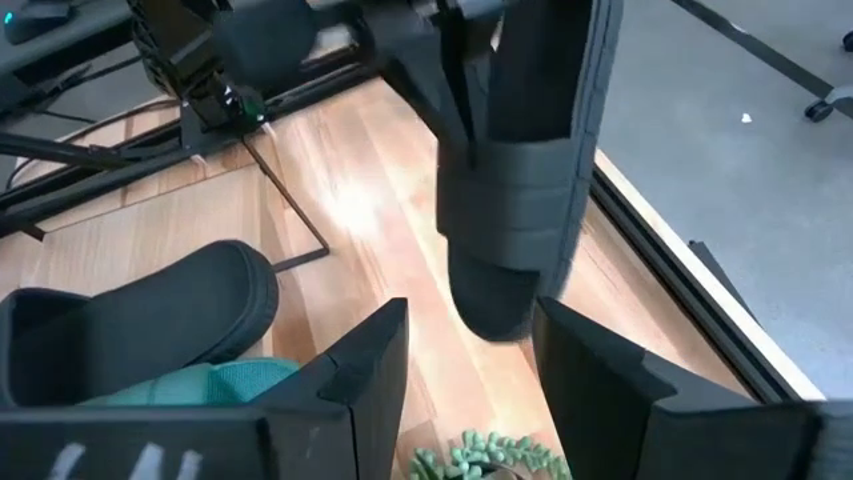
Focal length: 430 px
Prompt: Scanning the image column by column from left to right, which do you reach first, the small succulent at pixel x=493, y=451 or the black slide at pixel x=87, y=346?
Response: the black slide

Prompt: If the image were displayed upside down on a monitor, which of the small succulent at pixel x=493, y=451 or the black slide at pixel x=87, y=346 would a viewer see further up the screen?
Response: the small succulent

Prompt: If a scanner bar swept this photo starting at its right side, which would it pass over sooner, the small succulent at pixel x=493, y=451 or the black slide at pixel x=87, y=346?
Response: the small succulent

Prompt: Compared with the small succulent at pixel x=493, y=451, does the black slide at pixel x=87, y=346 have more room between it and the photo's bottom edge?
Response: yes

